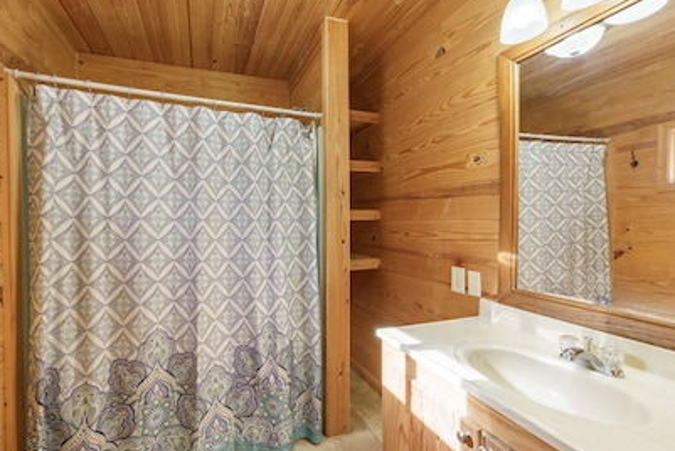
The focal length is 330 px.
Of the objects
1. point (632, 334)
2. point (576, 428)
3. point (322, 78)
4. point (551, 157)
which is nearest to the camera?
point (576, 428)

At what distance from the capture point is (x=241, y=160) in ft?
5.24

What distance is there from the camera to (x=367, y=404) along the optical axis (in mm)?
2052

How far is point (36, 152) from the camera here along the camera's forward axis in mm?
1232

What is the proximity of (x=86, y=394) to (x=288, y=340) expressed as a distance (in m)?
0.90

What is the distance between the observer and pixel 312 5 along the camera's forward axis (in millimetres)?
1702

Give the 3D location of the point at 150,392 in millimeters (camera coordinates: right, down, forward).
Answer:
(-865, 760, 1407)

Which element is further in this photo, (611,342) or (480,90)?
(480,90)

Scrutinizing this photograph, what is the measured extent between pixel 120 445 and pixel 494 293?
1.71 m

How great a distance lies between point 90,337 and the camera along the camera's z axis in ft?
4.21

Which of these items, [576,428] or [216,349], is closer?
[576,428]

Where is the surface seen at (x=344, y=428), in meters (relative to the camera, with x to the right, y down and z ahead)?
(0.01, 1.09, 1.78)

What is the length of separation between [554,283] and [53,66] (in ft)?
8.29

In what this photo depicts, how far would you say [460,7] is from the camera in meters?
1.56

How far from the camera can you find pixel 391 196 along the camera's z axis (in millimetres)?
2063

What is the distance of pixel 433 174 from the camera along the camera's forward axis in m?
1.71

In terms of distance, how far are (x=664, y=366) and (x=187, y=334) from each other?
1621 mm

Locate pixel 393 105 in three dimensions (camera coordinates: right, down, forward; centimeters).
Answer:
(29, -71, 203)

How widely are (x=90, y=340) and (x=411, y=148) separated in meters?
1.79

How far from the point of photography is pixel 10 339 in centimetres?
119

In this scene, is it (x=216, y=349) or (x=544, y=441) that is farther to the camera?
(x=216, y=349)

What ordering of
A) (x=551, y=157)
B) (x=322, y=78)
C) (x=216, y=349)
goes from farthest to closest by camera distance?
(x=322, y=78) → (x=216, y=349) → (x=551, y=157)

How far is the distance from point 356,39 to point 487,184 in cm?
121
